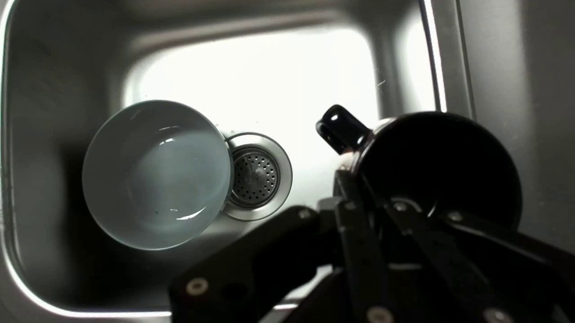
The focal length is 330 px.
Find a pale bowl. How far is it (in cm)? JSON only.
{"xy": [157, 179], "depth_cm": 45.3}
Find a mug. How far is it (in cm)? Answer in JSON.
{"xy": [442, 166], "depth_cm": 19.4}
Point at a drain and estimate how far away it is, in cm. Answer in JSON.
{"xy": [254, 176], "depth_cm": 44.5}
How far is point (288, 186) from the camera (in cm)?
43.9
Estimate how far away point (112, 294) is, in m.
0.362
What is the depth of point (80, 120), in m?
0.427
